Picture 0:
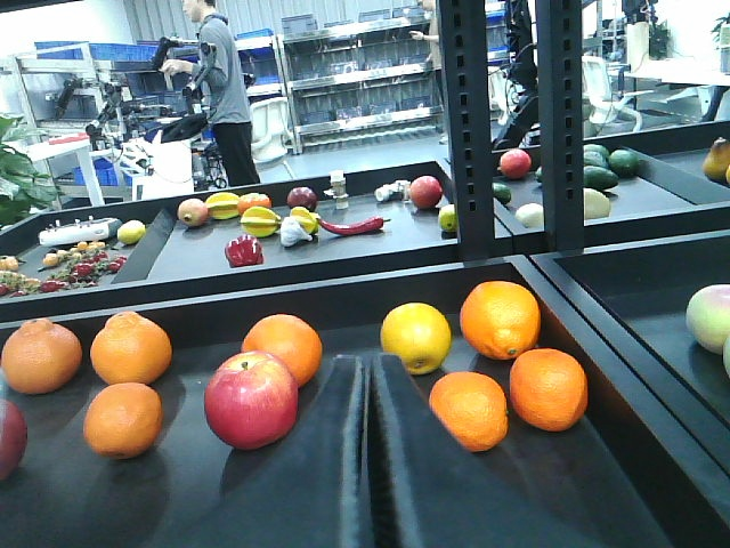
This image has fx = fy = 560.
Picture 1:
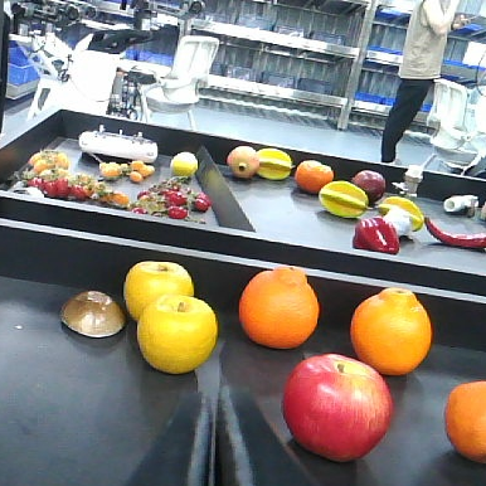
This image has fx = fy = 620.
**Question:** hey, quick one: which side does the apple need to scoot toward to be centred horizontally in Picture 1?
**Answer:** left

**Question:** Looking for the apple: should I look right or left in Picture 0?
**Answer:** left

